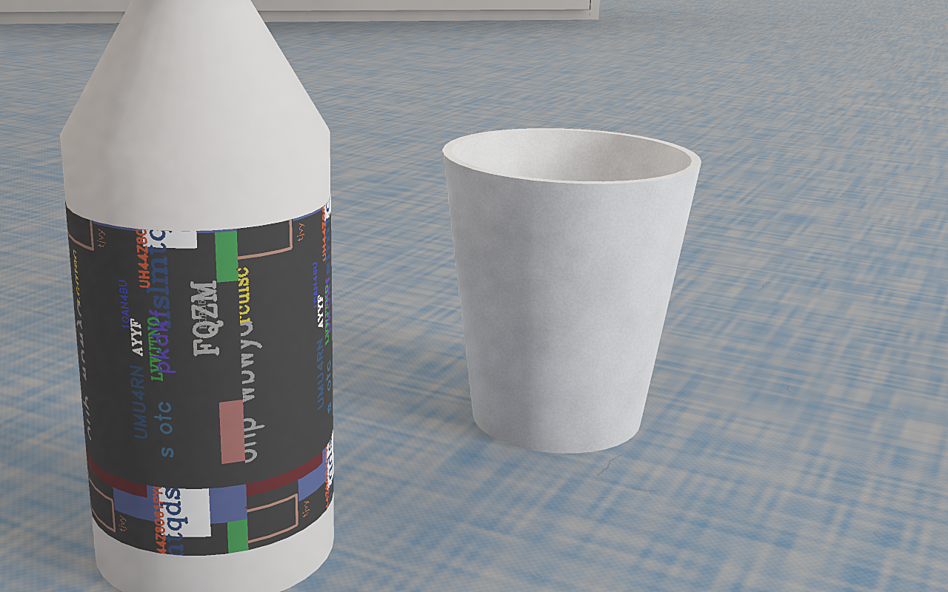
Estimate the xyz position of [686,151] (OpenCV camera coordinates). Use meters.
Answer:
(0.070, -0.048, 0.399)

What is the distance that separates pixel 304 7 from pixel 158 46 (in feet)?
4.282

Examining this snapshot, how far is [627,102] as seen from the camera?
103.9cm

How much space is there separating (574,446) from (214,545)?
135mm

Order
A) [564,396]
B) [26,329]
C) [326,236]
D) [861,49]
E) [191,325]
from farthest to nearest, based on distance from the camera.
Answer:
1. [861,49]
2. [26,329]
3. [564,396]
4. [326,236]
5. [191,325]

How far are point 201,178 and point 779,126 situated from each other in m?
0.754

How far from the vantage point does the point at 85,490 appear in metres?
0.361

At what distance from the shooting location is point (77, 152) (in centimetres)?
27.6

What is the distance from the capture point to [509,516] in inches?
13.91

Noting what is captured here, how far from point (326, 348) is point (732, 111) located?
76.6 cm

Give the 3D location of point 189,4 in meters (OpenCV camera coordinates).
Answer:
(-0.065, -0.067, 0.275)

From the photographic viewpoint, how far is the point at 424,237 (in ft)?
2.055

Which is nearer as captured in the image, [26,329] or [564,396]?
[564,396]

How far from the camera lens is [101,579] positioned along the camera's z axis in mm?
316

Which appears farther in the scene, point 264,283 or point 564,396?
point 564,396

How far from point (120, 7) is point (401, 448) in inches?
47.65

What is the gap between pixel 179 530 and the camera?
29.7 cm

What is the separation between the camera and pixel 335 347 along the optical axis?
477 millimetres

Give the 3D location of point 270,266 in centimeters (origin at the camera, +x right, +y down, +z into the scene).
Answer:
(-4.8, -0.7, 28.3)

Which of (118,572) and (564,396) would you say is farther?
(564,396)

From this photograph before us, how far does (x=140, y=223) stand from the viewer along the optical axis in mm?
273

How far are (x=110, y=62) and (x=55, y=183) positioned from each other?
1.527ft

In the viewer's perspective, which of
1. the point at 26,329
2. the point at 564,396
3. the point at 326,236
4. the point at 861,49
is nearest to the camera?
the point at 326,236
